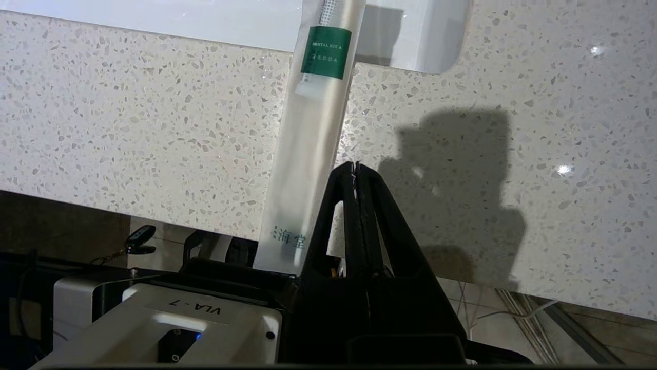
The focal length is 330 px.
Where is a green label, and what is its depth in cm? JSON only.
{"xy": [327, 47], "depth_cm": 19.9}
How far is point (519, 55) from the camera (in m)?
0.198
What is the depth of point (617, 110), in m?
0.195
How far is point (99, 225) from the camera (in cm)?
106.9
